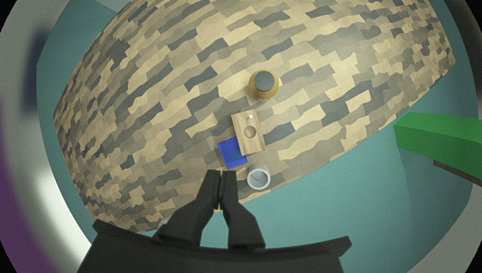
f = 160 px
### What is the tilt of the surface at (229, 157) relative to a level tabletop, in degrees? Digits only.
0

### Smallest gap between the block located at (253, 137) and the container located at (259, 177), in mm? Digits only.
36

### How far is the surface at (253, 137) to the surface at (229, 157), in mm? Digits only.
85

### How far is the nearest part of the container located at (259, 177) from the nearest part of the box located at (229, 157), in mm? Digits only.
13

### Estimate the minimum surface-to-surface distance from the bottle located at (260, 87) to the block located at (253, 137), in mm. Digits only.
18

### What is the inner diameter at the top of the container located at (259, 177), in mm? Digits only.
37

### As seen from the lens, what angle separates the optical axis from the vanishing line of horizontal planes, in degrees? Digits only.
79

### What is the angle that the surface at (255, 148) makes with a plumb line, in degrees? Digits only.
90

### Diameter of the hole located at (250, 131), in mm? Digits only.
22

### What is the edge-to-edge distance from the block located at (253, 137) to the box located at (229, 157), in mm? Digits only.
5

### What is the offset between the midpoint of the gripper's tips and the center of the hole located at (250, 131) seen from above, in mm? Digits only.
7

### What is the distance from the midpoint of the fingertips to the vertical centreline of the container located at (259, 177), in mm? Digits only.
95

